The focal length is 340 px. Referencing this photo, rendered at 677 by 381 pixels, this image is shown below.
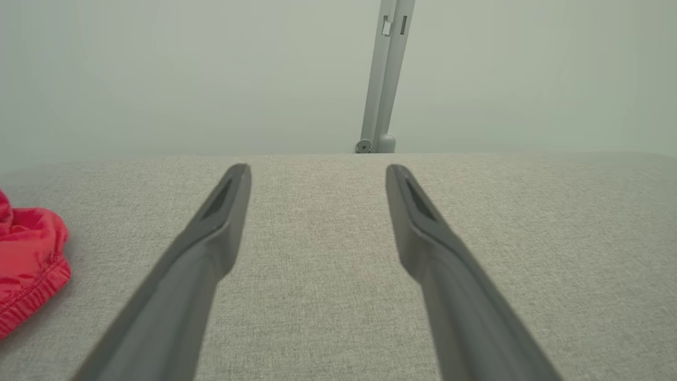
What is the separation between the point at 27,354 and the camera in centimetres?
19.6

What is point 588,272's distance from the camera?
0.310 meters

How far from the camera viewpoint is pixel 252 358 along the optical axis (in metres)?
0.215

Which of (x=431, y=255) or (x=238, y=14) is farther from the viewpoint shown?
(x=238, y=14)

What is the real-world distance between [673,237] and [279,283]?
0.402 meters

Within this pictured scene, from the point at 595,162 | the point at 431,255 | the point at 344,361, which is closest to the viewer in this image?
the point at 431,255

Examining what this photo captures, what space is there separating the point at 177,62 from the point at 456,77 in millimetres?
570

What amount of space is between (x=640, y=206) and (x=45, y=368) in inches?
22.51

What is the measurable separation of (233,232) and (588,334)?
0.282 m

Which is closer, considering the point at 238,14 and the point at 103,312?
the point at 103,312

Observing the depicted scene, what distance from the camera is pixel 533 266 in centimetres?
30.6

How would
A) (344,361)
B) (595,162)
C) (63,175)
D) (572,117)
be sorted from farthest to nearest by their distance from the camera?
(572,117) > (595,162) > (63,175) > (344,361)

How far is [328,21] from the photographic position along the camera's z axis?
603mm

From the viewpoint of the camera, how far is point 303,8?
0.580m

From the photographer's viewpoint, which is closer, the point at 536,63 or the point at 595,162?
the point at 595,162

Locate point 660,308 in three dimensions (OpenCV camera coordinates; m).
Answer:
(0.252, 0.093, 0.287)

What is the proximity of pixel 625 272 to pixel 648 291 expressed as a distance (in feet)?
0.068

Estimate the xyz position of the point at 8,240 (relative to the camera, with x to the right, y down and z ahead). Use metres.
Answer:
(-0.239, 0.038, 0.225)

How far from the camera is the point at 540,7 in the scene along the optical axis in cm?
67.5

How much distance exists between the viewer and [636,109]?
0.876 metres

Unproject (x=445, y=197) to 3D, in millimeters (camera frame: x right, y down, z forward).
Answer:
(114, 7, 378)

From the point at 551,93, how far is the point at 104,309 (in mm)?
918

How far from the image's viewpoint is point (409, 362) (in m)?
0.227
